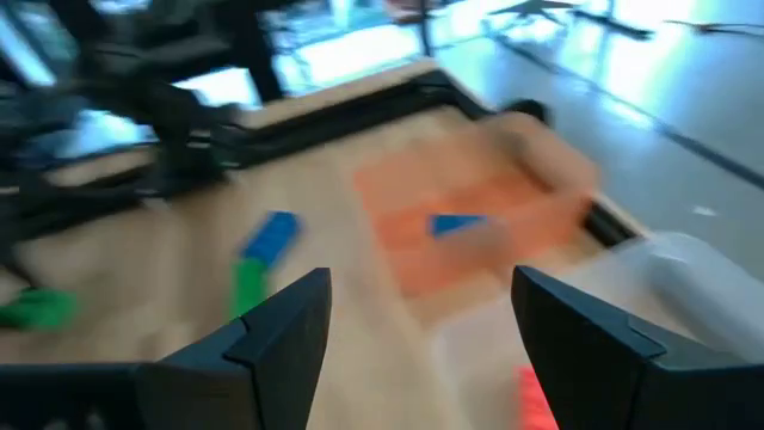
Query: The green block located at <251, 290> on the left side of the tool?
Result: yes
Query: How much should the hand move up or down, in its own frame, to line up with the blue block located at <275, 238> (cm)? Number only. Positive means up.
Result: -9.8
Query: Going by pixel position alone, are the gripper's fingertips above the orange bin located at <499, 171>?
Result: no
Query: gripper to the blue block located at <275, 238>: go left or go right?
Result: left
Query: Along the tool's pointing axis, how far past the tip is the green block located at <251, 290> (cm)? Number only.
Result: 18.3
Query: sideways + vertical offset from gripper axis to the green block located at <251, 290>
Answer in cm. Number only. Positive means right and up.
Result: (-12.7, -11.6)
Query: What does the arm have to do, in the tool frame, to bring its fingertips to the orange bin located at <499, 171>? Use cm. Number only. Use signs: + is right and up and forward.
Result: (10.6, -4.5, 31.0)
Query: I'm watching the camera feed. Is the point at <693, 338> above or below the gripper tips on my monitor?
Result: below
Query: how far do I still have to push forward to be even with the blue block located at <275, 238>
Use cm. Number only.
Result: 25.2
